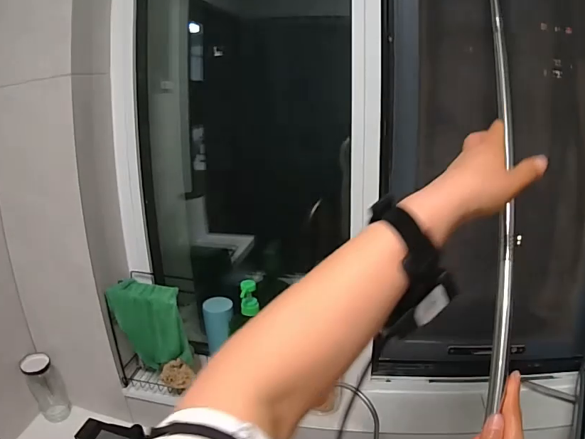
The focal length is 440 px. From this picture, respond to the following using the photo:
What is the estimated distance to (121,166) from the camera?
2.860ft

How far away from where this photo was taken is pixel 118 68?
2.663ft

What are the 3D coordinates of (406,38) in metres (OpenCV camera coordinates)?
(0.214, -0.345, 0.761)

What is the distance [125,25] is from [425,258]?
2.550 feet

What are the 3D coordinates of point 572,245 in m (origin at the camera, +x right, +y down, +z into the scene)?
(0.612, 0.063, 0.815)

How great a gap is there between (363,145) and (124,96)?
492 mm

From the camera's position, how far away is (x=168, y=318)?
80.7 centimetres

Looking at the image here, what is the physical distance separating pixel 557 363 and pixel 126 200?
3.496 ft

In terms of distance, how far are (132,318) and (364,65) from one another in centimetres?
66.4

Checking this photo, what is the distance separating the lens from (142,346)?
86.7 centimetres

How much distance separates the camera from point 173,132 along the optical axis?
1.17 meters

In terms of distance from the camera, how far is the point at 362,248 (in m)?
0.30

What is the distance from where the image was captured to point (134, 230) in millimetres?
896

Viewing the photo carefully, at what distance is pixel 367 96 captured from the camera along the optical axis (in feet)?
2.42

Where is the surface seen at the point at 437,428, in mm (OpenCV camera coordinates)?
(290, 436, 790)

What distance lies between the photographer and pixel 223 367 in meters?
0.26
